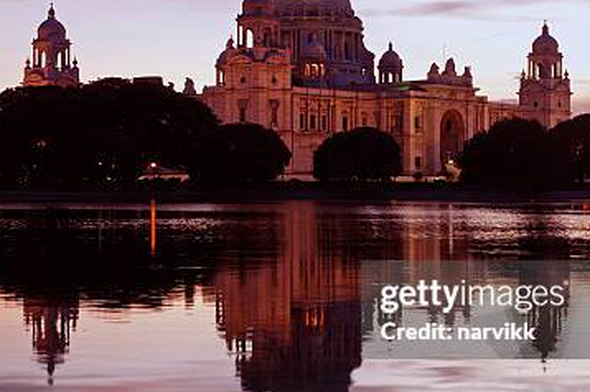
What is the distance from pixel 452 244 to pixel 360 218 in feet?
82.9

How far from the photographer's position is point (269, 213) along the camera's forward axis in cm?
7530

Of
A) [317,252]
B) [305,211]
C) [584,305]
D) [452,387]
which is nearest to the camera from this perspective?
[452,387]

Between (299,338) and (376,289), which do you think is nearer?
(299,338)

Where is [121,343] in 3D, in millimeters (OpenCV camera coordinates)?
(-2161, 1833, 19059)

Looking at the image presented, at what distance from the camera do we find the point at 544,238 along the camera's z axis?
47.6 meters

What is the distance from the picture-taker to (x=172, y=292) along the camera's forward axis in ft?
87.4

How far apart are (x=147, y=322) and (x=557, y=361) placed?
6527mm

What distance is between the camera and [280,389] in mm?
15232

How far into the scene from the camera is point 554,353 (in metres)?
18.3

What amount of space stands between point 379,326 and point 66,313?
4895 mm

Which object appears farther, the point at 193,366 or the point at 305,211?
the point at 305,211

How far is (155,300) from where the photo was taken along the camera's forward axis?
2509 cm

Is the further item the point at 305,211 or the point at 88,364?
the point at 305,211

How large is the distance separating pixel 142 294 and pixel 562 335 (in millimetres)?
8692

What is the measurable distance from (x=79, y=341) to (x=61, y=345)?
1.27 feet

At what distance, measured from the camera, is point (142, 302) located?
2481cm

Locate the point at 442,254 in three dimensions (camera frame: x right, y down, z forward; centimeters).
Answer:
(365, 145, 3806)

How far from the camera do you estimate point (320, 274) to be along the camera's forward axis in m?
30.7

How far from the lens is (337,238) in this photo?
46494 millimetres

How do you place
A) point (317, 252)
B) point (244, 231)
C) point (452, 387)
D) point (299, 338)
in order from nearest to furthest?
1. point (452, 387)
2. point (299, 338)
3. point (317, 252)
4. point (244, 231)

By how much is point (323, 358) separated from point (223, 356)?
119 cm

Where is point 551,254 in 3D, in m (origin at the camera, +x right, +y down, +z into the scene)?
(6.37, 1.45, 38.29)
